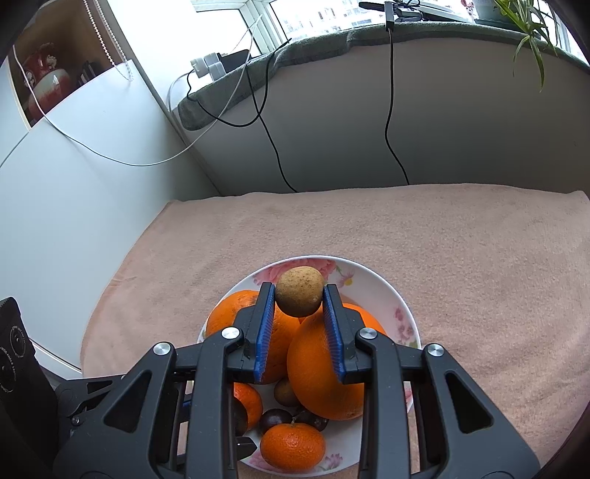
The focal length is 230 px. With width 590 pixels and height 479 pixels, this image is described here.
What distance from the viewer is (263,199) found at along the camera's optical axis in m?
0.342

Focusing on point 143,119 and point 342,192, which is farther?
point 143,119

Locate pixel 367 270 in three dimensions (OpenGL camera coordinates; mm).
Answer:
(53, -29, -164)

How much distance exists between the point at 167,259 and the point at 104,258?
18.9 cm

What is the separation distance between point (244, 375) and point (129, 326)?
33.6 cm

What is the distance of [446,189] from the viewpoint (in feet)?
0.719

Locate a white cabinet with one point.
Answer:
[92,166]

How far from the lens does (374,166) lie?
0.380 m

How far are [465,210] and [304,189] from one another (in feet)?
1.144

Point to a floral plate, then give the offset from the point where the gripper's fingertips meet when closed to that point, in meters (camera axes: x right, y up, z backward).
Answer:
(402, 306), offset (0.070, -0.013, -0.006)

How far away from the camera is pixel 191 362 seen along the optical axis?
0.211 ft

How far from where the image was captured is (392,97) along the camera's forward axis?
257mm

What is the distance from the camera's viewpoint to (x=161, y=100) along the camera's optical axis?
42.9cm

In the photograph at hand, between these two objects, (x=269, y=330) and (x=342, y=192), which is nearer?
(x=269, y=330)

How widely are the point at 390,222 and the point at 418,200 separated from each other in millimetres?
47

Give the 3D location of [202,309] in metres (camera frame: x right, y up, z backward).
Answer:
(-0.110, -0.091, -0.241)

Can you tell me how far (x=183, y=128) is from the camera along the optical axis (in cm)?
49.1

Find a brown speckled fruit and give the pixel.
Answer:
[299, 292]

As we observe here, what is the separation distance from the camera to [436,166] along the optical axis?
32.8 centimetres
